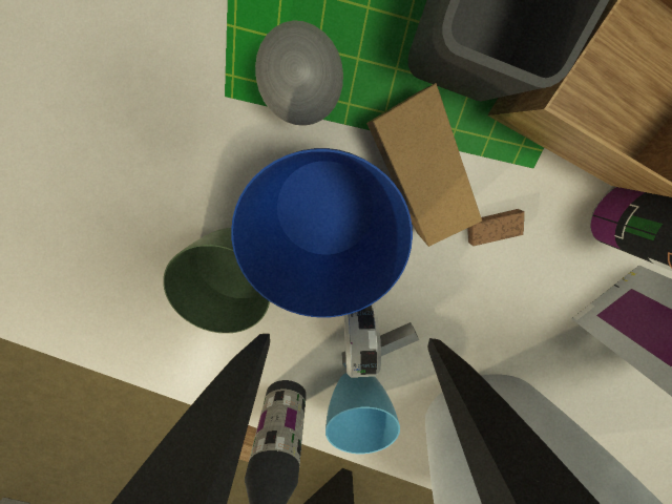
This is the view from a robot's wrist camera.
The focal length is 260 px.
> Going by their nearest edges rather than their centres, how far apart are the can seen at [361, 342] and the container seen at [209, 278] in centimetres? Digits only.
8
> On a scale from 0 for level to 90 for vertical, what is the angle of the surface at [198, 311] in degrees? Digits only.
87
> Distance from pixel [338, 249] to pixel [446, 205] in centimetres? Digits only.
12
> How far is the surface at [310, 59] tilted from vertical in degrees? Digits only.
69
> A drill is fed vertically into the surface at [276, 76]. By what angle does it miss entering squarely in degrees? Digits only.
25
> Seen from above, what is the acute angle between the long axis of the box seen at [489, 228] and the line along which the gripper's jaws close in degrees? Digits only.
16
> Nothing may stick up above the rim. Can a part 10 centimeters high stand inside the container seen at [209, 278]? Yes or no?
No.
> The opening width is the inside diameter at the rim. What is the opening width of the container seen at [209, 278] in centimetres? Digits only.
10
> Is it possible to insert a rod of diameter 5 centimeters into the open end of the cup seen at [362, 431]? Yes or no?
Yes.
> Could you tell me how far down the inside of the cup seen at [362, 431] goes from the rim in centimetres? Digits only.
7
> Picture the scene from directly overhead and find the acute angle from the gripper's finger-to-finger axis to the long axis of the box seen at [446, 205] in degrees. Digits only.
59
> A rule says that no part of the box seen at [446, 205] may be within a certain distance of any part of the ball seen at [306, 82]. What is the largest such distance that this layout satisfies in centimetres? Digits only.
3
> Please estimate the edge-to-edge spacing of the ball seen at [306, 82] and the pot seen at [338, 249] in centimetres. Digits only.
2
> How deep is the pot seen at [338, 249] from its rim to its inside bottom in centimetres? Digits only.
9
